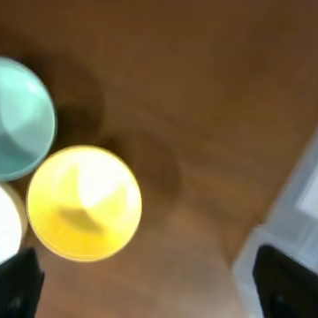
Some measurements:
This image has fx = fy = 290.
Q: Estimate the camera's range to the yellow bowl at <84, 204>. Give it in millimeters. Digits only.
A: 343
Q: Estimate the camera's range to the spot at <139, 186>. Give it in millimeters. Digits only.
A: 344
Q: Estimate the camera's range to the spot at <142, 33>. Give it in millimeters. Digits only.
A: 330
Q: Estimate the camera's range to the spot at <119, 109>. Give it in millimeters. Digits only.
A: 337
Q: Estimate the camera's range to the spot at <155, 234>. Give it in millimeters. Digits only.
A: 349
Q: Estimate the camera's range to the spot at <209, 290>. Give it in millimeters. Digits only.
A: 356
